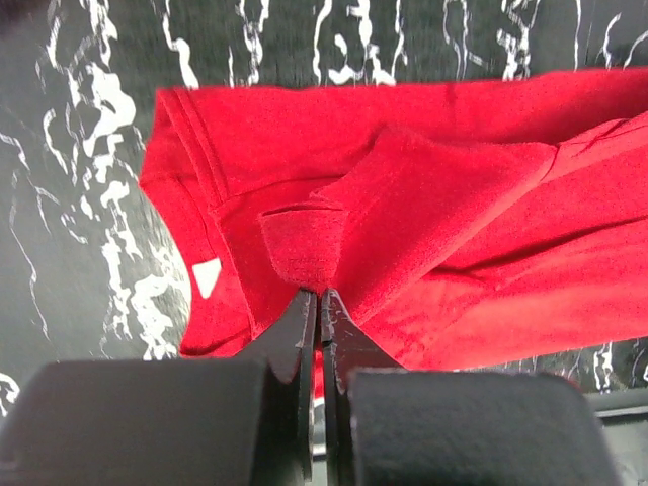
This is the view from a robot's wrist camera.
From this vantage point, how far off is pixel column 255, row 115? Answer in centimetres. 27.7cm
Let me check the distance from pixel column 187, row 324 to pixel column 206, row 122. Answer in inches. 6.3in
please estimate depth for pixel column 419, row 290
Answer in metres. 0.322m
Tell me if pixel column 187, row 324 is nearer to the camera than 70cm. Yes
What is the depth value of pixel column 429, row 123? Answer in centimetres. 29.1cm
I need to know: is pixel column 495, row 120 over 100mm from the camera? Yes
